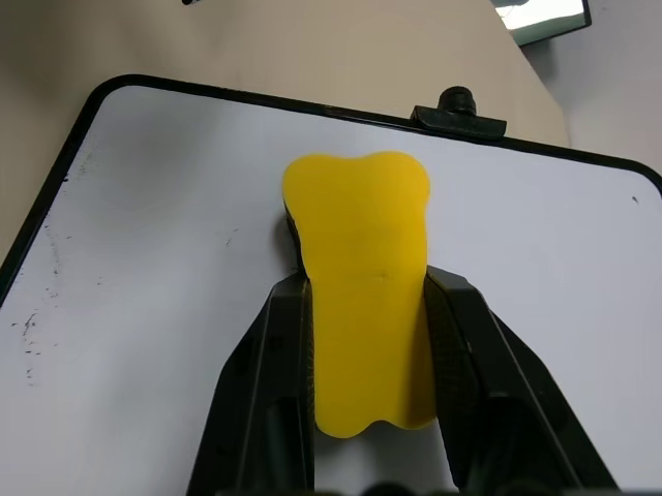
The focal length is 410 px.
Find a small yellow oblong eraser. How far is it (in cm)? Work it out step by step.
Position in the image: (363, 299)
Endpoints: (355, 157), (366, 427)
Span in the image = √((366 - 355)² + (427 - 157)²) = 270 px
Real span ≈ 6.2 cm
Depth = focal length × real span / span in the image = 410 × 6.2 / 270 = 9.4 cm
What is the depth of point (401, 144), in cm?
13.1
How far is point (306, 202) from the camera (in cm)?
9.8
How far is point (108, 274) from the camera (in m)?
0.10
